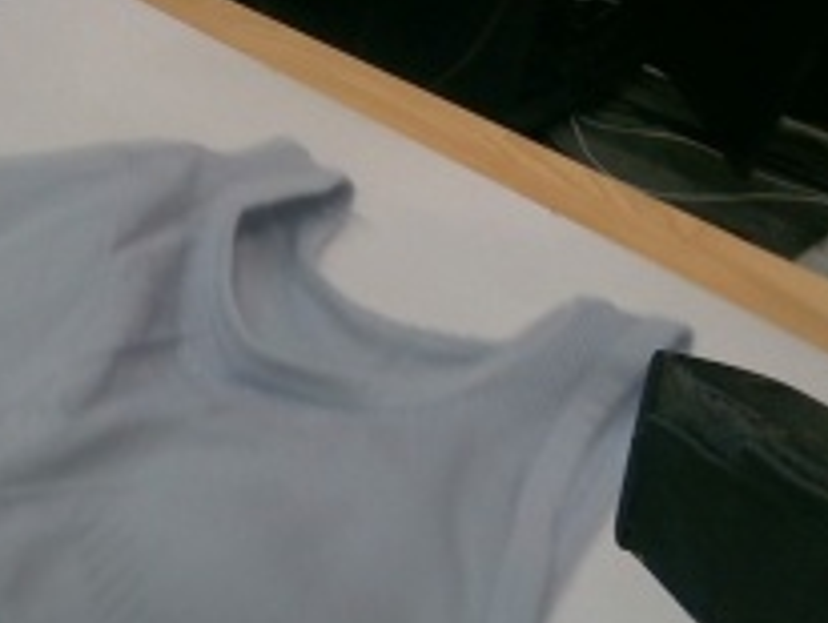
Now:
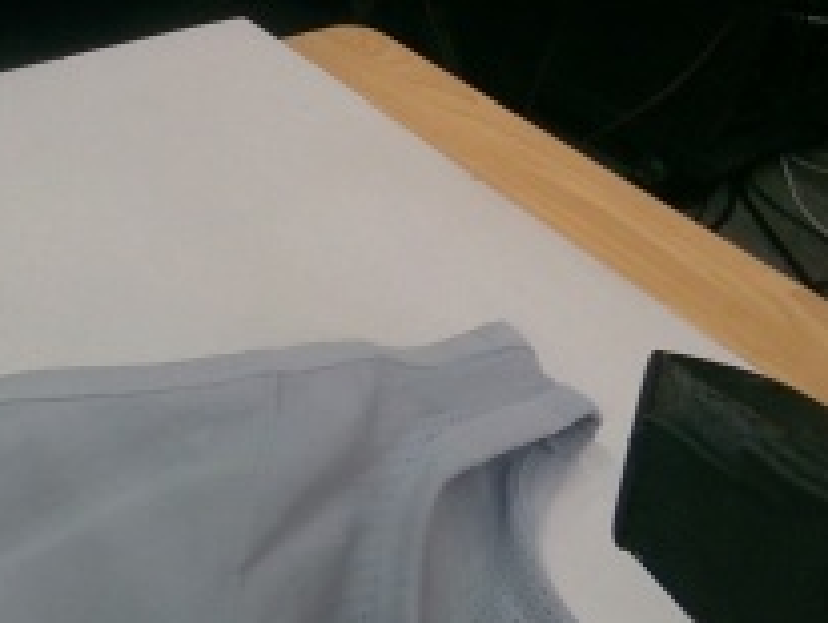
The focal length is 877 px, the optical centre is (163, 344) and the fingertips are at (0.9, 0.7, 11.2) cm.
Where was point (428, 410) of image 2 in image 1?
[229, 178]
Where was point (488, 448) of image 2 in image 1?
[268, 194]
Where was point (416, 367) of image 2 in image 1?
[222, 158]
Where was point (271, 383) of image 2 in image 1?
[123, 155]
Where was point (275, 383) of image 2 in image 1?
[125, 155]
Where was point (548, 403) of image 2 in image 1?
[316, 177]
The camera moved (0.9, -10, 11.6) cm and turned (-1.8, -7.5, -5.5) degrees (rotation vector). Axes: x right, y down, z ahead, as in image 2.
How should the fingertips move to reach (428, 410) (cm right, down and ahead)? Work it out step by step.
In image 1: (229, 178)
Lens distortion: small
With the camera's turn undone = (229, 178) rotated by (1.8, 7.5, 5.5) degrees = (364, 159)
Parallax in y = 159 - 410 = -251 px
Pixels from centre = 159 - 344 = -185 px
Depth = (focal length · move down - pixels from centre · move ahead) / parallax = (877 · (-10) - (-185) · 11.6) / (-251) = (-8770 - (-2146)) / (-251) = -6624 / (-251) = 26.4 cm
Right of the camera = (x - centre x) · depth / focal length = (428 - 163) · 26.4 / 877 = 8.0 cm
Down from the camera = (y - centre y) · depth / focal length = (410 - 344) · 26.4 / 877 = 2.0 cm
Offset = (right, down, depth) - fingertips = (8.0, 2.0, 26.4) - (0.9, 0.7, 11.2) = (7.1, 1.3, 15.2) cm
Is that point where the fingertips would close? no
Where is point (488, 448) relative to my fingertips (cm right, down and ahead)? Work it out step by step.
In image 1: (268, 194)
Lens distortion: small
With the camera's turn undone = (268, 194) rotated by (1.8, 7.5, 5.5) degrees = (404, 178)
Parallax in y = 178 - 448 = -270 px
Pixels from centre = 178 - 344 = -166 px
Depth = (focal length · move down - pixels from centre · move ahead) / parallax = (877 · (-10) - (-166) · 11.6) / (-270) = (-8770 - (-1925.6)) / (-270) = -6844.4 / (-270) = 25.3 cm
Right of the camera = (x - centre x) · depth / focal length = (488 - 163) · 25.3 / 877 = 9.4 cm
Down from the camera = (y - centre y) · depth / focal length = (448 - 344) · 25.3 / 877 = 3.0 cm
Offset = (right, down, depth) - fingertips = (9.4, 3.0, 25.3) - (0.9, 0.7, 11.2) = (8.5, 2.3, 14.1) cm
Is that point where the fingertips would close? no
